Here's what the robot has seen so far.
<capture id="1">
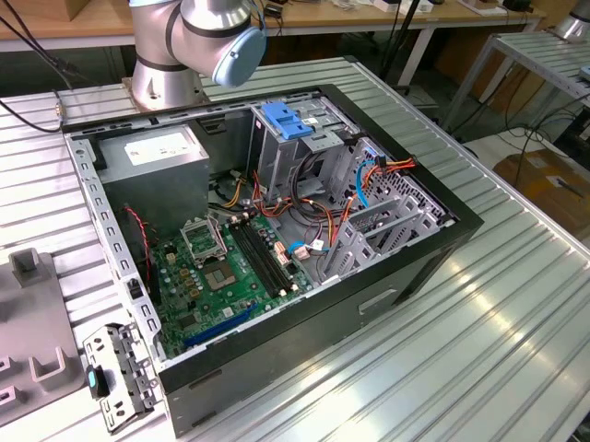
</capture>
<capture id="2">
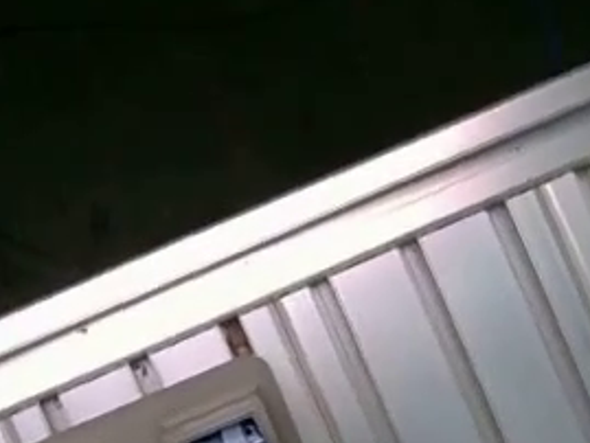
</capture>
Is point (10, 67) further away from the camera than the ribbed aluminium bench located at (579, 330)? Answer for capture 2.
Yes.

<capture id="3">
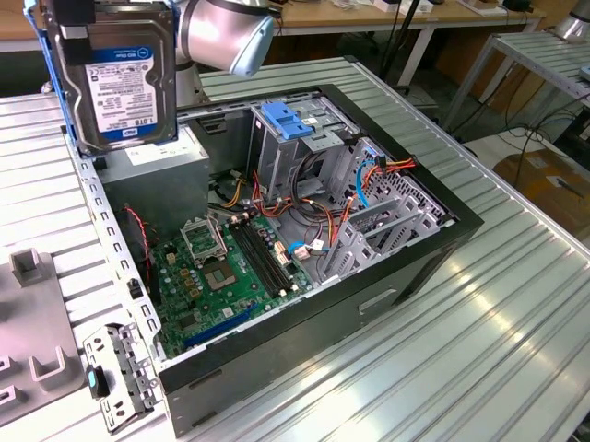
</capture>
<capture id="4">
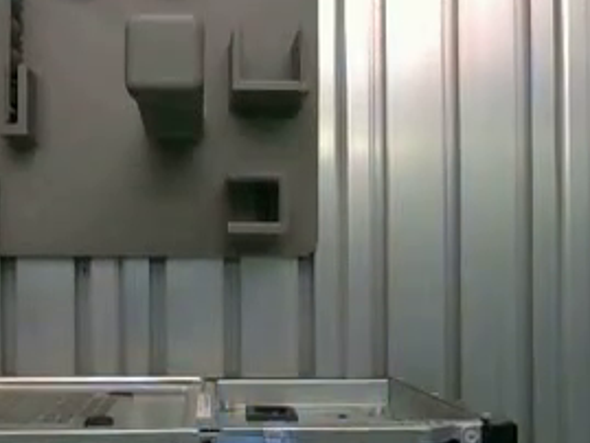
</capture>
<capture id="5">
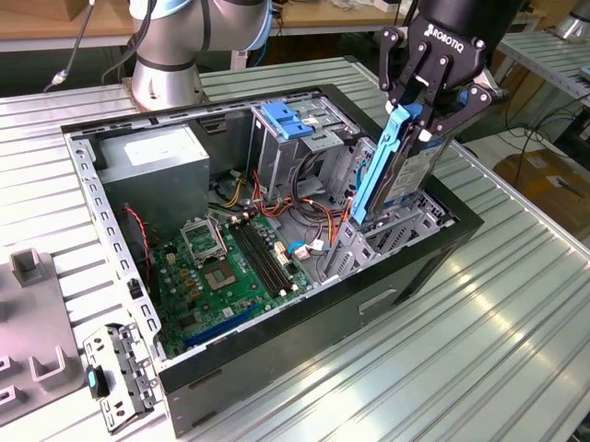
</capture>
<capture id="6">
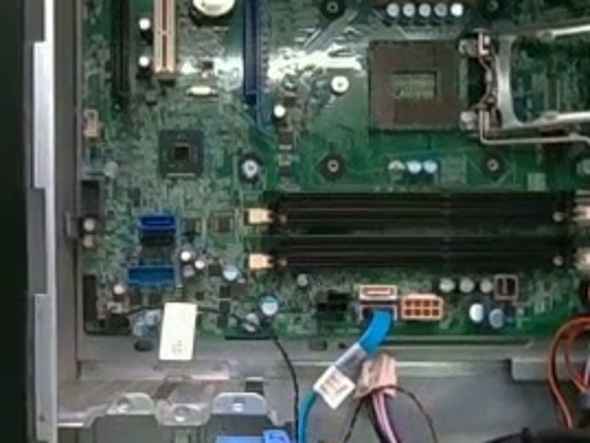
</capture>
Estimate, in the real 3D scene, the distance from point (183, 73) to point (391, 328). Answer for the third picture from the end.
207 millimetres.

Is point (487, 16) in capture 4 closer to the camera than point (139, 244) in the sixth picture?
No.

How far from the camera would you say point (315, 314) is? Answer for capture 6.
408 millimetres.

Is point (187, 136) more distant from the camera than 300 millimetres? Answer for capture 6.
Yes.

